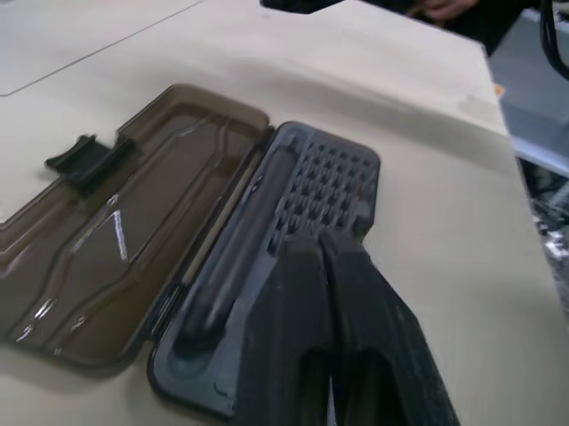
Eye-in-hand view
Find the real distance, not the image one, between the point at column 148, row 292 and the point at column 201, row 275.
25 millimeters
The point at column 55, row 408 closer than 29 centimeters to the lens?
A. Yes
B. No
A
